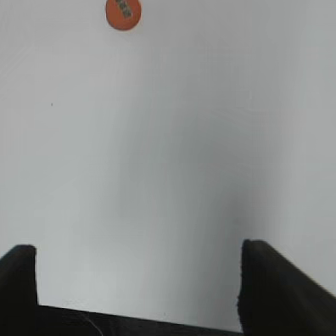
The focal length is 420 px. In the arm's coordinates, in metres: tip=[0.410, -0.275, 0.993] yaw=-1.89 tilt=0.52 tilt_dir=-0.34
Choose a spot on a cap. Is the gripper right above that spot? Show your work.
Cap: at (124, 13)
Going straight down, the gripper lands at: (132, 243)
Offset right in the image ≈ -0.006 m
Offset up in the image ≈ 0.192 m
Image right, in the arm's axes = (cos(yaw), sin(yaw)) = (cos(-1.89), sin(-1.89)) = (-0.314, -0.949)
Image up, in the arm's axes = (-sin(yaw), cos(yaw)) = (0.949, -0.314)
Move = offset right × image right + offset up × image up = -0.006 × (-0.314, -0.949) + 0.192 × (0.949, -0.314) = (0.184, -0.055) m
New position = tip + move = (0.410, -0.275) + (0.184, -0.055) = (0.594, -0.330) m
Distance to move = √(0.184² + (-0.055)²) = 0.192 m
Lined up (within 0.02 m)? 0.192 ≥ 0.02, so no
